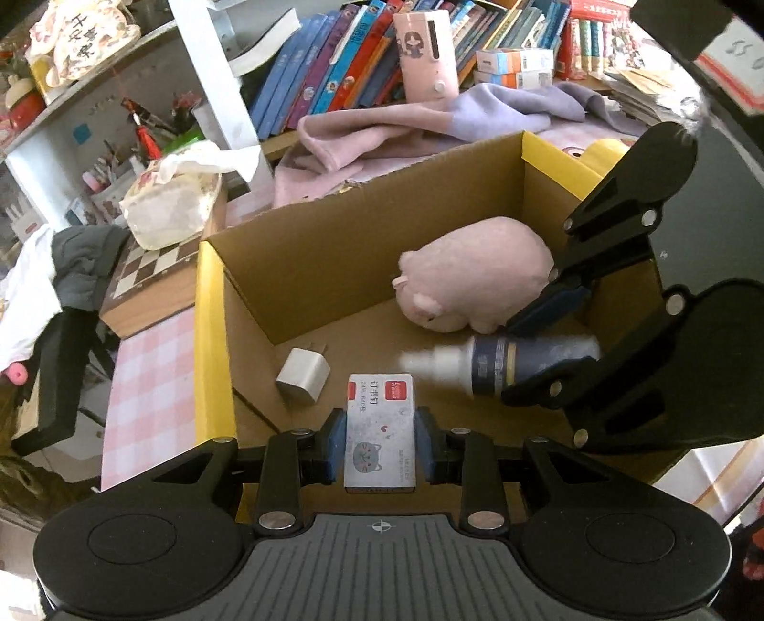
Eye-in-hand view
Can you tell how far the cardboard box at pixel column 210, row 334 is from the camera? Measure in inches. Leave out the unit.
6.1

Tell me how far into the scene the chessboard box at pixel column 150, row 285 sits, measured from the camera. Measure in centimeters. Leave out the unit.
30.8

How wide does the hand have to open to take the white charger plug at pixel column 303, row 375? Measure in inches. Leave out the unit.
1.3

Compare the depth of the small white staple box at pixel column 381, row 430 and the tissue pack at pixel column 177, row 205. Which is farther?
tissue pack

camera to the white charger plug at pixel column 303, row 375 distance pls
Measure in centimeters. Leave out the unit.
23.3

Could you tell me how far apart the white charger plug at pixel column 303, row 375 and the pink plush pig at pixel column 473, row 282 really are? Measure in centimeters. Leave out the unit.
12.5

